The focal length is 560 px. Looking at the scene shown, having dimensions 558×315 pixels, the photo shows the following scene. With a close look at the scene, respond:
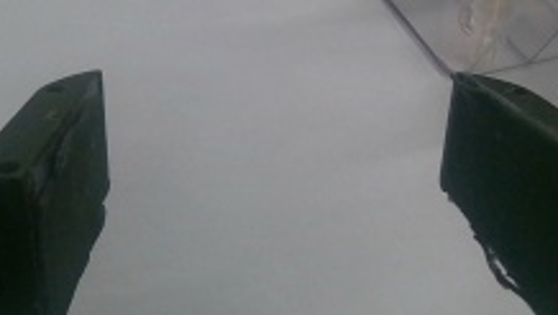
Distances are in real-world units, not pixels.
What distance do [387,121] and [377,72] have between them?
0.023 meters

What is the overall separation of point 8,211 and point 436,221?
5.65 inches

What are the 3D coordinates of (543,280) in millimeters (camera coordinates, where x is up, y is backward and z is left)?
(-17, -84, -37)

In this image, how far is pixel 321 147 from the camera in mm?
188

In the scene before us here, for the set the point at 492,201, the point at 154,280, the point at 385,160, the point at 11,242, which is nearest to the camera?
the point at 11,242

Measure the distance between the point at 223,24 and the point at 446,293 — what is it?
0.390 feet

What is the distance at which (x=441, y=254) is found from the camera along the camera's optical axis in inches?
6.98

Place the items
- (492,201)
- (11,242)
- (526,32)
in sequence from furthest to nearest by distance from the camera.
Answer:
(526,32) > (492,201) > (11,242)

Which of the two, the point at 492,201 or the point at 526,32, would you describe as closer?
the point at 492,201

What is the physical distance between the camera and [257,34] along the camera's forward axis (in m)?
0.209

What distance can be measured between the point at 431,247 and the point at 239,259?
0.061 m

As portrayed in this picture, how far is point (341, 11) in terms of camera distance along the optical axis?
231 millimetres

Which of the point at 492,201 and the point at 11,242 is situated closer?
the point at 11,242

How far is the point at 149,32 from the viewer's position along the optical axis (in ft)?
0.639

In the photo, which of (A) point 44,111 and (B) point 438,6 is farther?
(B) point 438,6

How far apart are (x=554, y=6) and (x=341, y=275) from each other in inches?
5.06

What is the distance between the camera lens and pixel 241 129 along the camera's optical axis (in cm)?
18.2

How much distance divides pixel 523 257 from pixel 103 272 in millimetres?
100

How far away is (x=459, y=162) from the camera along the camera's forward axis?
103 mm

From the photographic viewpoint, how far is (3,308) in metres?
0.072

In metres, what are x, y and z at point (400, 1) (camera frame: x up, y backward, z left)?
(0.067, -0.238, -0.051)

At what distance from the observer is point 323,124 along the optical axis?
194 mm

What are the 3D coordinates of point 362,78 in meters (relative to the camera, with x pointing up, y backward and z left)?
(0.030, -0.211, -0.031)
